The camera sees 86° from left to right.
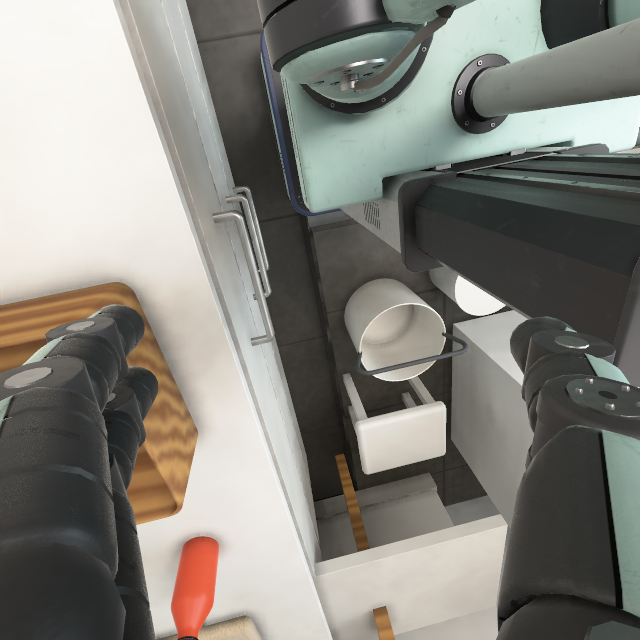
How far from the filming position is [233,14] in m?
1.11

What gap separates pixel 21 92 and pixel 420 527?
2124 mm

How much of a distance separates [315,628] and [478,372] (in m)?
1.07

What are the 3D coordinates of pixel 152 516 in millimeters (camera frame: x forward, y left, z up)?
(530, 260, -305)

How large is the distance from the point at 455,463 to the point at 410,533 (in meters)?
0.50

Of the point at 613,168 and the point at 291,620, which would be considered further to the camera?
the point at 291,620

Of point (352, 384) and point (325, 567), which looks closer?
point (325, 567)

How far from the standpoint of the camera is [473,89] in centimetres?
43.3

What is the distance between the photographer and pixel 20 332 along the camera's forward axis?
1.273 feet

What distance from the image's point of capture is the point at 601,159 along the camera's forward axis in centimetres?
36.9

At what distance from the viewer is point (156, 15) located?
0.58m

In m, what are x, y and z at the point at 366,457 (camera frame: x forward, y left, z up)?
(1.355, -0.184, -0.546)

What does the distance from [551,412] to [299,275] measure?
1.48m

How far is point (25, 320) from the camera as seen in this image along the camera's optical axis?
0.42m

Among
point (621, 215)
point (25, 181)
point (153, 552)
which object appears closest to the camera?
point (621, 215)

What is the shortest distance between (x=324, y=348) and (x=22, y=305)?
1331 millimetres

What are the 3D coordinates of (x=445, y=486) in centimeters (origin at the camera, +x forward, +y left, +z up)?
(211.8, -77.8, -103.2)

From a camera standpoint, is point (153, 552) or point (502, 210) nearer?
point (502, 210)

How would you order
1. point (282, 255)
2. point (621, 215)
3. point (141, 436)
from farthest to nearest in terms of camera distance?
point (282, 255) → point (621, 215) → point (141, 436)

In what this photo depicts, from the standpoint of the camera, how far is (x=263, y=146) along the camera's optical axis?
1.29m

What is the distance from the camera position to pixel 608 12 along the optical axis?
15.19 inches

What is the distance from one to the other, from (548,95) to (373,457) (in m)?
1.28

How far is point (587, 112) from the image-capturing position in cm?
48.6
